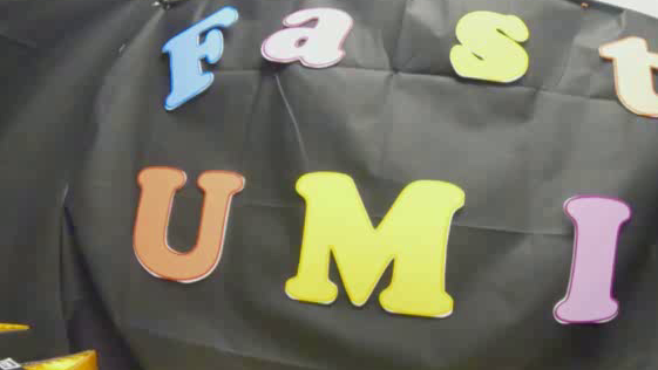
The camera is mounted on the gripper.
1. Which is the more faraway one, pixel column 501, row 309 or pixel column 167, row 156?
Pixel column 167, row 156.
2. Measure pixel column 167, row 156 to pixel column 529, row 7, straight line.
46.4 in.
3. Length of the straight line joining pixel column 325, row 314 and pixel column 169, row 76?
37.0 in.
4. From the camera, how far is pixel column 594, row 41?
34.2 in.
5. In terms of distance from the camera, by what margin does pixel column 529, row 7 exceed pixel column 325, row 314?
8.3 in.
